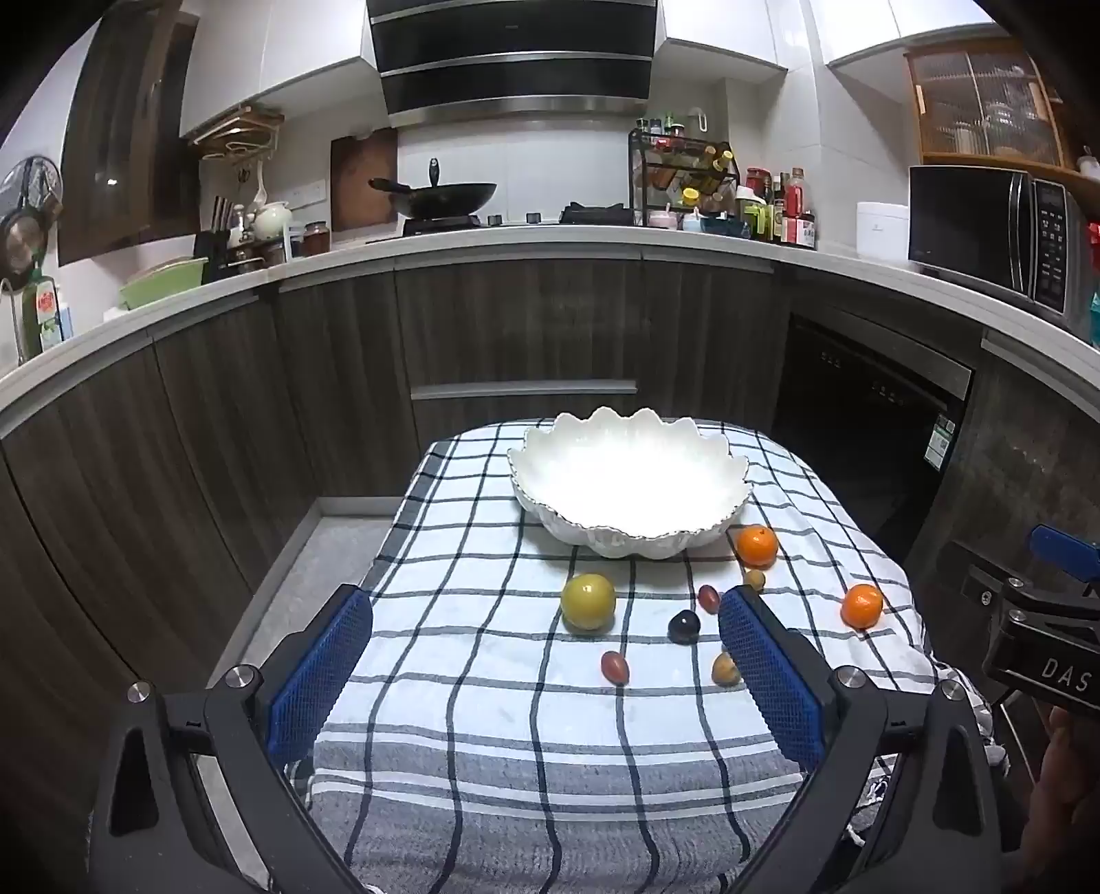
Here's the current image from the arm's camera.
> What's the round yellow-green fruit at (590, 594)'s width? Roughly is fine.
5 cm
> Compare the depth of the round yellow-green fruit at (590, 594) and the checked cloth at (479, 756). Which is farther?
the round yellow-green fruit
> Determine whether the small brown speckled fruit at (723, 672) or the scalloped white bowl at (639, 485) is closer to the camera.
the small brown speckled fruit
